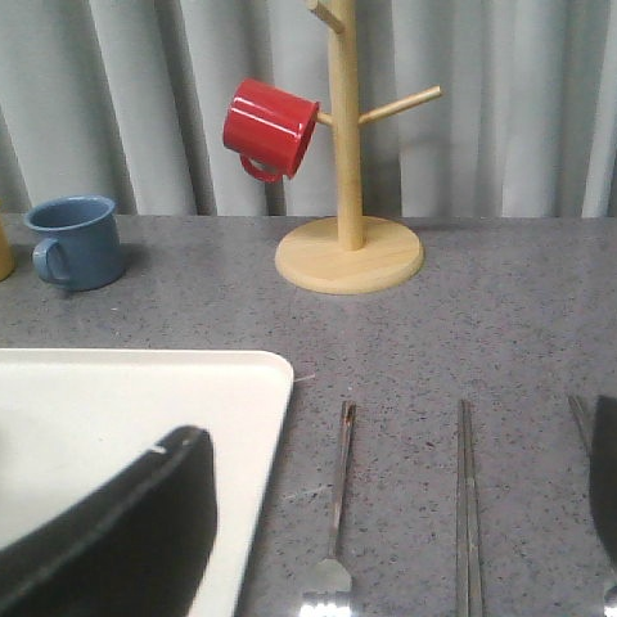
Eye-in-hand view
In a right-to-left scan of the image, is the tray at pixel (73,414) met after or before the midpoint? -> after
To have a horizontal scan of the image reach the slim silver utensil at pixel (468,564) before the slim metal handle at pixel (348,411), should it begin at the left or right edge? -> right
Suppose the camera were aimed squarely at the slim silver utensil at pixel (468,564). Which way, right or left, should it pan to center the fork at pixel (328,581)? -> left
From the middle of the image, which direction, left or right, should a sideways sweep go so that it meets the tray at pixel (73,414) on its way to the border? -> left
